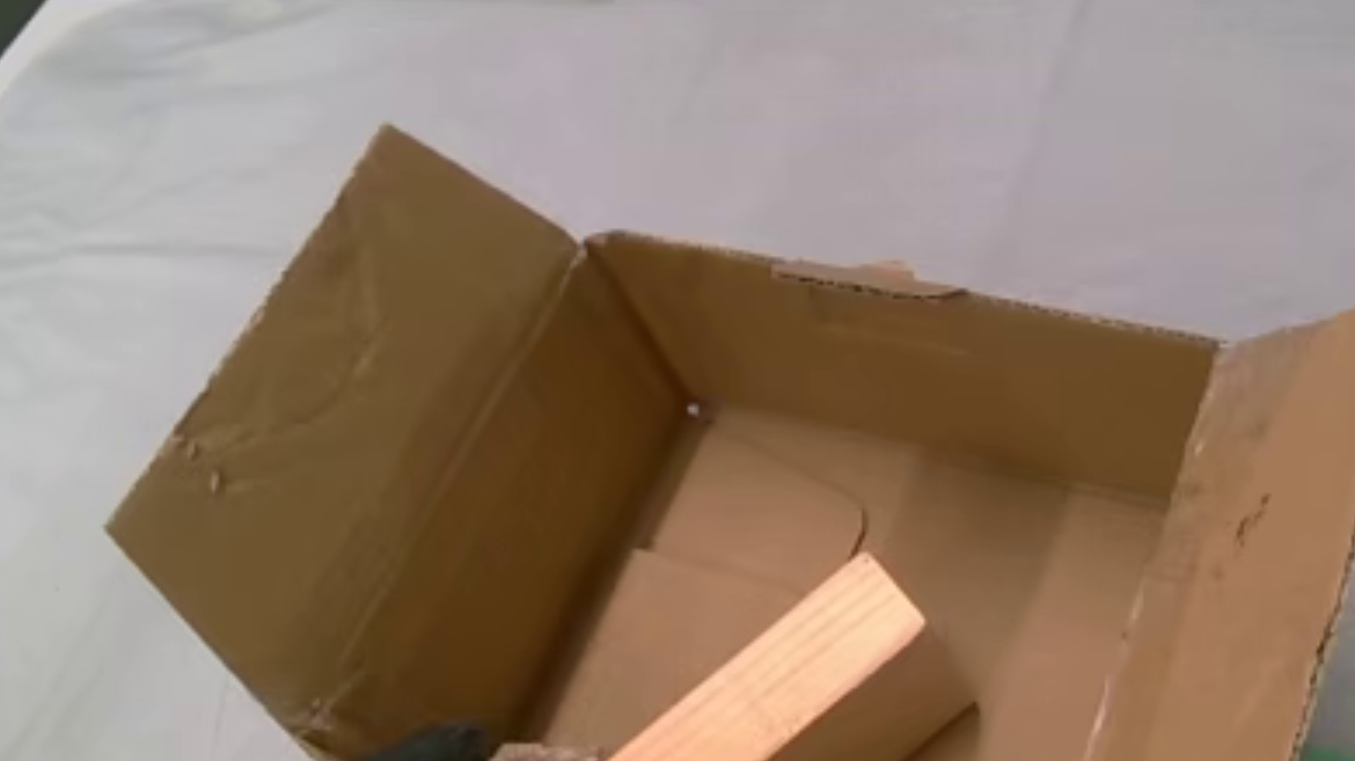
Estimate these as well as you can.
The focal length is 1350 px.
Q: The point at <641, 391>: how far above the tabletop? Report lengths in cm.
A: approximately 4.1 cm
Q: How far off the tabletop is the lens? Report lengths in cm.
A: approximately 42.3 cm
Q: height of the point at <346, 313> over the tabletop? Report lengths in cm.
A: approximately 15.6 cm
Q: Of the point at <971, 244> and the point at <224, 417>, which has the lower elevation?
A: the point at <971, 244>
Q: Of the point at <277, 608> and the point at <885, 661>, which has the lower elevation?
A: the point at <885, 661>
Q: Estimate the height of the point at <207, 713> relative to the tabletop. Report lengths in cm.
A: approximately 0.0 cm
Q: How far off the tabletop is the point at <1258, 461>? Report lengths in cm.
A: approximately 13.0 cm
